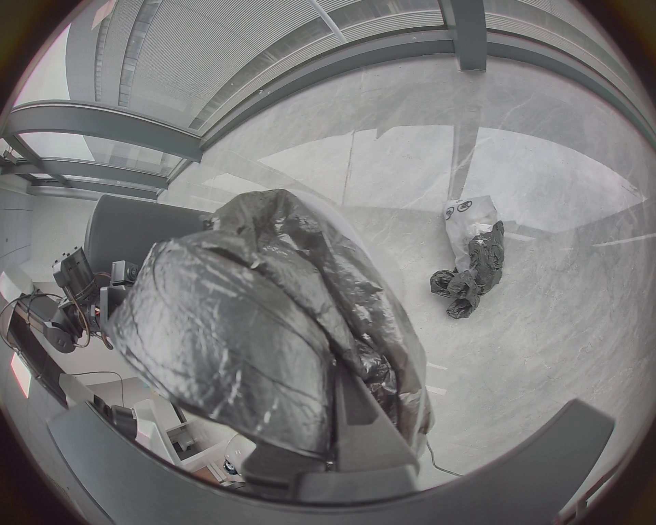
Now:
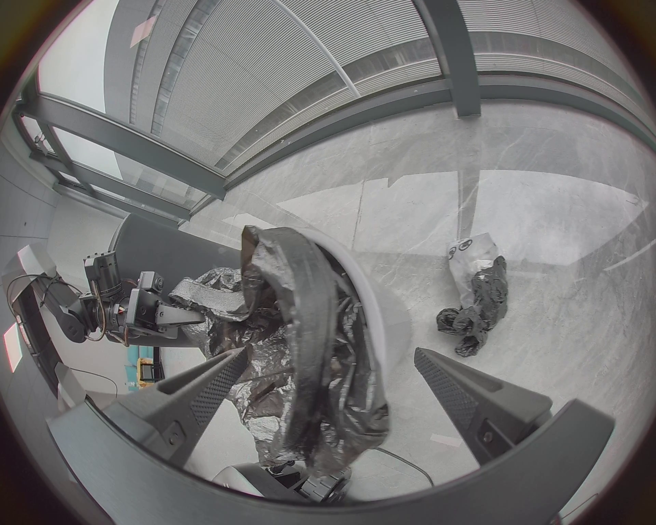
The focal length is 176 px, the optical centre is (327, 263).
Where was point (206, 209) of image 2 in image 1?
[183, 174]
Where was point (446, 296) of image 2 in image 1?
[440, 257]
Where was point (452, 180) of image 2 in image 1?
[452, 135]
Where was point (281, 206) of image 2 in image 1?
[263, 162]
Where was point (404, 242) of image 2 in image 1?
[397, 198]
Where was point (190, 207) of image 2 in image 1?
[167, 175]
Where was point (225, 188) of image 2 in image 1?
[201, 149]
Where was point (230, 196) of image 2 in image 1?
[207, 157]
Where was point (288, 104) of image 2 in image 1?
[266, 53]
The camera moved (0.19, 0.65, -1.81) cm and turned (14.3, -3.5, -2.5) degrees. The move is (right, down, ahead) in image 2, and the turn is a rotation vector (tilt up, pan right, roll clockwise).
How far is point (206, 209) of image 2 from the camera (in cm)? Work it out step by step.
Match in image 1: (183, 174)
Lens distortion: too large to triangulate
Estimated depth ~ 151.5 cm
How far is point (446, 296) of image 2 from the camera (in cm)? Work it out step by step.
Match in image 1: (440, 257)
Lens distortion: too large to triangulate
Estimated depth ~ 27.5 cm
